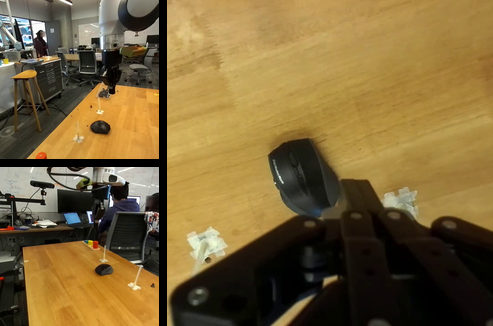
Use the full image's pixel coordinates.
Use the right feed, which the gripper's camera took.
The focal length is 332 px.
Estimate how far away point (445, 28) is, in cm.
36.3
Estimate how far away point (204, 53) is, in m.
0.368
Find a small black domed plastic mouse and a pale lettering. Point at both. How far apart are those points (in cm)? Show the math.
Small black domed plastic mouse: pixel (305, 179), depth ≈ 37.5 cm
Pale lettering: pixel (277, 172), depth ≈ 37.7 cm
Gap across the image ≈ 3.3 cm
Depth gap = 37.7 - 37.5 = 0.2 cm
Straight-line distance = sqrt(gap across the image^2 + depth gap^2) = sqrt(3.3^2 + 0.2^2) = 3.3 cm
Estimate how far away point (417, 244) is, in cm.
10.2
